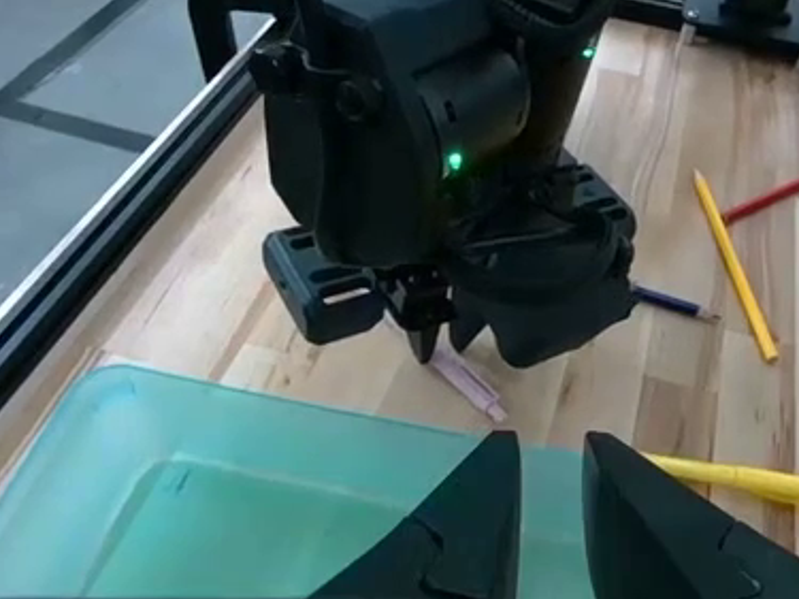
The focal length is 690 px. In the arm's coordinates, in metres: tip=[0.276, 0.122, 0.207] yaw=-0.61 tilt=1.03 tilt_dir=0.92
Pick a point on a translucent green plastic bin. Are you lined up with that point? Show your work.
Translucent green plastic bin: pixel (203, 491)
Where the gripper would land if it went straight down: below the picture
Error right in the picture: about -0.141 m
Error up in the picture: about 0.101 m
Picture right, in the arm's axes = (cos(yaw), sin(yaw)) = (cos(-0.61), sin(-0.61)) = (0.820, -0.573)
Picture up, in the arm's axes = (-sin(yaw), cos(yaw)) = (0.573, 0.820)
Move = error right * picture right + error up * picture up = -0.141 * (0.820, -0.573) + 0.101 * (0.573, 0.820) = (-0.058, 0.164) m
New position = tip + move = (0.276, 0.122) + (-0.058, 0.164) = (0.218, 0.286) m
Length of the move = sqrt((-0.058)^2 + 0.164^2) = 0.174 m
Lined up (within 0.02 m)? 0.174 >= 0.02, so no
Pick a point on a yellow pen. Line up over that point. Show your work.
Yellow pen: pixel (789, 489)
Where the gripper would land if it went straight down: below the picture
Error right in the picture: about 0.147 m
Error up in the picture: about 0.106 m
Picture right, in the arm's axes = (cos(yaw), sin(yaw)) = (cos(-0.61), sin(-0.61)) = (0.820, -0.573)
Picture up, in the arm's axes = (-sin(yaw), cos(yaw)) = (0.573, 0.820)
Move = error right * picture right + error up * picture up = 0.147 * (0.820, -0.573) + 0.106 * (0.573, 0.820) = (0.181, 0.003) m
New position = tip + move = (0.276, 0.122) + (0.181, 0.003) = (0.457, 0.125) m
Length of the move = sqrt(0.181^2 + 0.003^2) = 0.181 m
Lined up already (within 0.02 m)? 0.181 >= 0.02, so no
